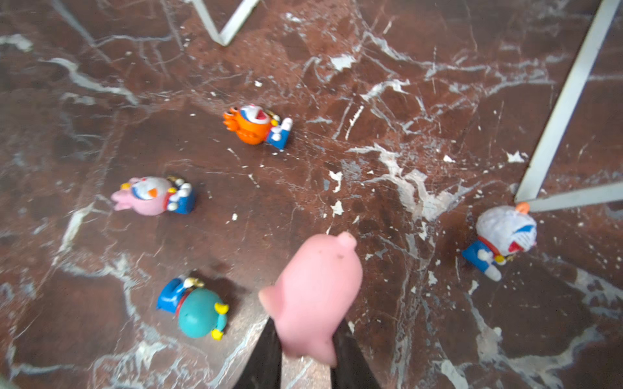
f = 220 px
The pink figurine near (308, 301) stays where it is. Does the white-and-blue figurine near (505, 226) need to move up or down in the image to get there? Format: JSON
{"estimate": "down"}
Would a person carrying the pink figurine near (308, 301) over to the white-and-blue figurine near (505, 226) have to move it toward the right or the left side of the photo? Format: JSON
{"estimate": "right"}
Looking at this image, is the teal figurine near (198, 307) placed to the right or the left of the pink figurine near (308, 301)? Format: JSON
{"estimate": "left"}
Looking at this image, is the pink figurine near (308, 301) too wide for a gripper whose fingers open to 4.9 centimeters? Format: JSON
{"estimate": false}
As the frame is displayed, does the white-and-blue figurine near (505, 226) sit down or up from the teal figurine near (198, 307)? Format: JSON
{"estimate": "up"}
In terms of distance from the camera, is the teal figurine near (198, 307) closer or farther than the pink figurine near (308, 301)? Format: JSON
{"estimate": "farther"}
